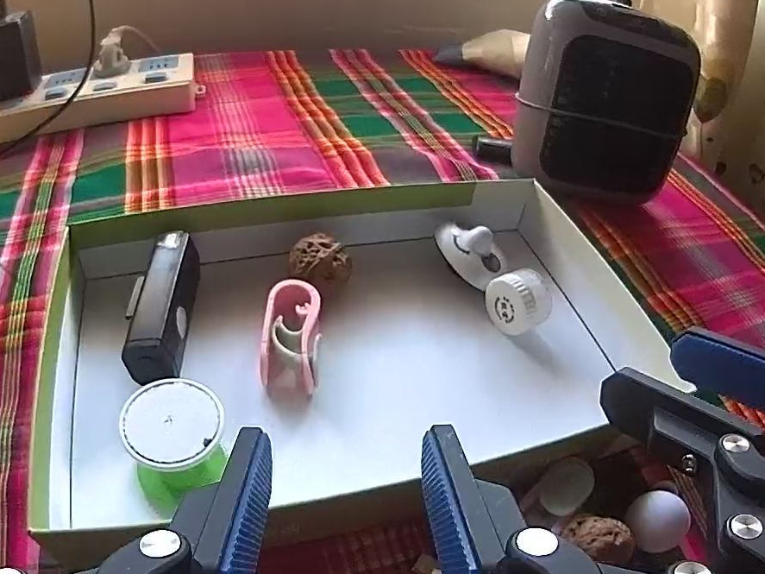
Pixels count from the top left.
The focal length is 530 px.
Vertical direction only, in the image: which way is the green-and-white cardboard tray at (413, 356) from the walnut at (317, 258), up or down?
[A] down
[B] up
[A]

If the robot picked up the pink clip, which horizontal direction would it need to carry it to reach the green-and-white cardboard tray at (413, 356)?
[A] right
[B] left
[A]

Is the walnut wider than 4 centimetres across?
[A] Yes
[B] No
[B]

